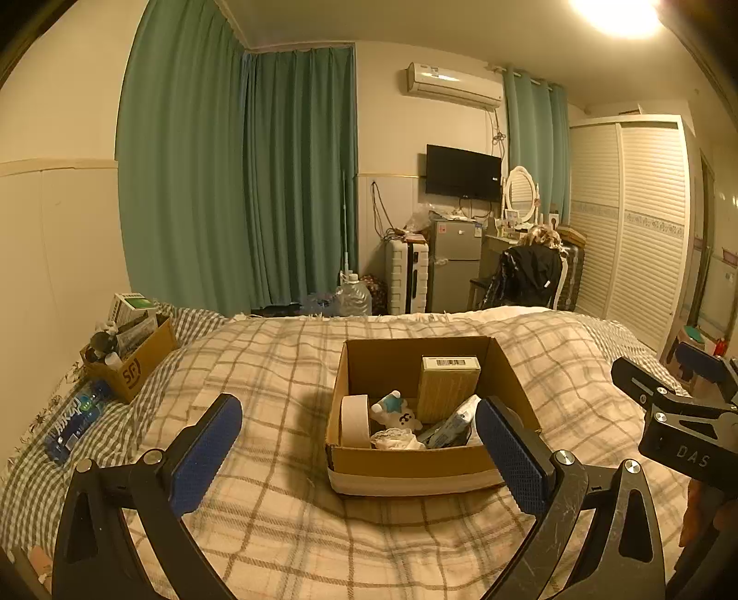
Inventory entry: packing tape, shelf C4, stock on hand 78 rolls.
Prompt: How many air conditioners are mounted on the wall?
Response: One

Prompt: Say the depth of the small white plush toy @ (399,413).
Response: 347mm

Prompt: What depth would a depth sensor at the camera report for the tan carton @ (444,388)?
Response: 339mm

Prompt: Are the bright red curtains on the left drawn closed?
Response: The curtains are green, not red.

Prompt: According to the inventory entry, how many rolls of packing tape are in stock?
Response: The inventory entry lists 78 rolls of packing tape in stock.

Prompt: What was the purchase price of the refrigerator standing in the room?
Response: The photo does not show the purchase price of the refrigerator, so it cannot be determined.

